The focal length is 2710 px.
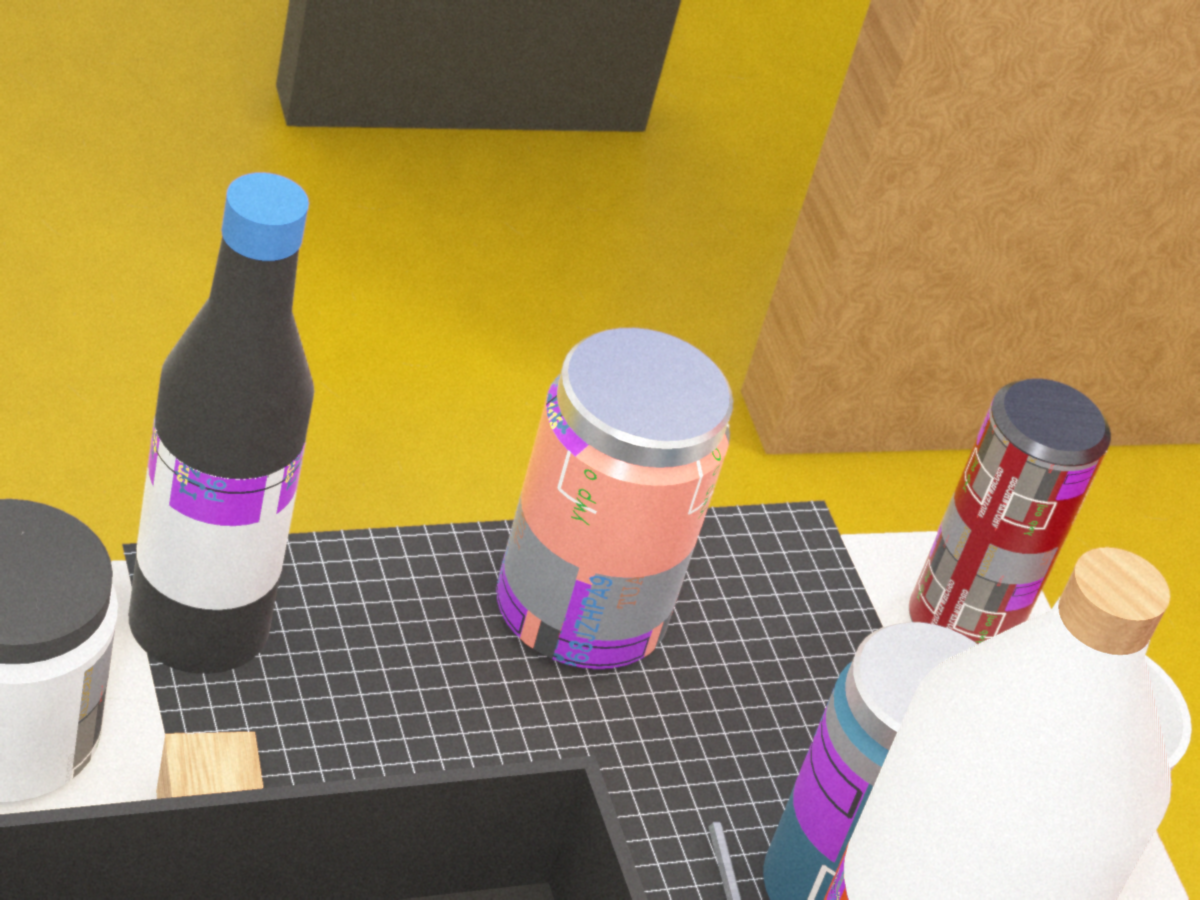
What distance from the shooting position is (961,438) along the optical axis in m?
2.660

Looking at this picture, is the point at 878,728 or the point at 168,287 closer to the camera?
the point at 878,728

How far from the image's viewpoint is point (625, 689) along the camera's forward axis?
3.849 feet

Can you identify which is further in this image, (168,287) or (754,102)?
(754,102)

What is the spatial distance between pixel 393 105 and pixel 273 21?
213mm

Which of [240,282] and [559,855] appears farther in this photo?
[559,855]

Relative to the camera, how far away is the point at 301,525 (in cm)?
241.2

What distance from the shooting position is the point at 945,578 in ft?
3.951

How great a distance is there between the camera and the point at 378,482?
247.2 centimetres

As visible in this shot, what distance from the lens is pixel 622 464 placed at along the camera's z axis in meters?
1.094

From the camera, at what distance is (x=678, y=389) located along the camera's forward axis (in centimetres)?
111.0

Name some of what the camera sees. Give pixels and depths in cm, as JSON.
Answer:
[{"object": "can", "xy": [1011, 509], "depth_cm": 116.1}, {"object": "bottle", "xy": [227, 446], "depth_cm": 104.0}]

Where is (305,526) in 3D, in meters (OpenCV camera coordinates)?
(-0.262, 0.068, 2.413)

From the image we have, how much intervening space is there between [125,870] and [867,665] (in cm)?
28.7

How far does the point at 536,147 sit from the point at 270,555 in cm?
182.9

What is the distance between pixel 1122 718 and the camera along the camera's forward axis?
83.4 centimetres

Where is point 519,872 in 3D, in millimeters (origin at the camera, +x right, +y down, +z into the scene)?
(-32, 167, 1074)

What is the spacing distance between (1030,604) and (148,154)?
67.14 inches
